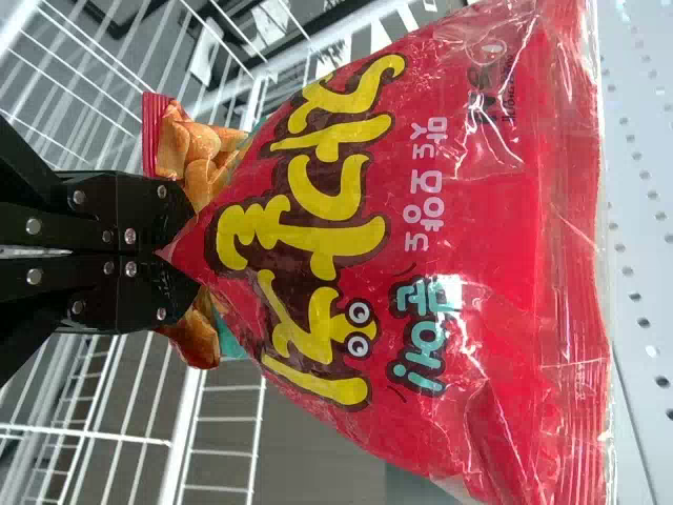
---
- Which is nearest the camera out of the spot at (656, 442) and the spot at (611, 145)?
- The spot at (656, 442), it seems.
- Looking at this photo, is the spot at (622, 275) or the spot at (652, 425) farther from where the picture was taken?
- The spot at (622, 275), by depth.
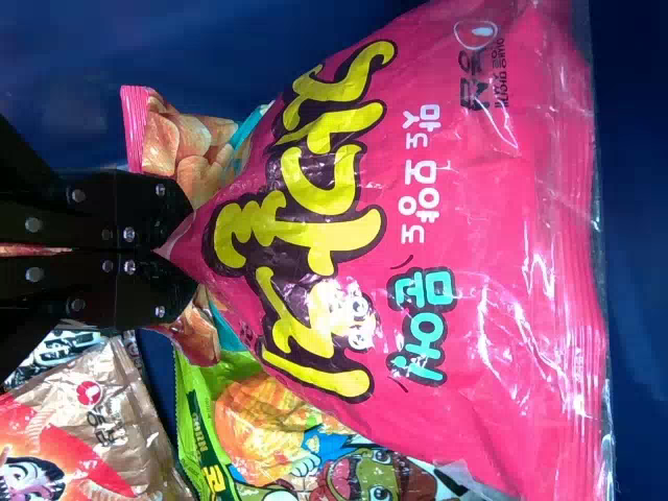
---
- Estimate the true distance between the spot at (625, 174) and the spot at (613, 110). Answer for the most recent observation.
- I'd say 2.8 cm.
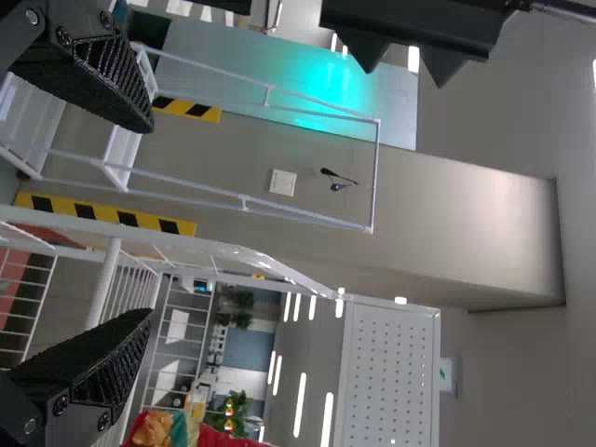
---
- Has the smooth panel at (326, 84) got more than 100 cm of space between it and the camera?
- yes
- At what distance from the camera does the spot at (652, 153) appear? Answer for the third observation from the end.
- Estimated at 27.0 cm.
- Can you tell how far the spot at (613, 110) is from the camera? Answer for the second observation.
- Somewhere near 17.0 cm.
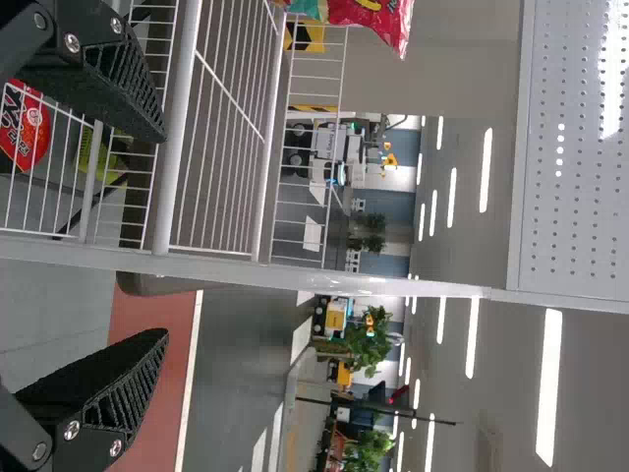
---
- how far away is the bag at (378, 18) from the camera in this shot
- It's roughly 49.9 cm from the lens.
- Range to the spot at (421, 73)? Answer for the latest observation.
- The depth is 182.7 cm.
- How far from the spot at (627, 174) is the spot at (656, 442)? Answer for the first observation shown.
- Approximately 16.3 cm.
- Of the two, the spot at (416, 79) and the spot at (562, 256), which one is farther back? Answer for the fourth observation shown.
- It's the spot at (416, 79).
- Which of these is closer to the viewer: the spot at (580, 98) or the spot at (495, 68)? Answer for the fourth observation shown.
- Closer: the spot at (580, 98)
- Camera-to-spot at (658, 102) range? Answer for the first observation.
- Its depth is about 28.3 cm.
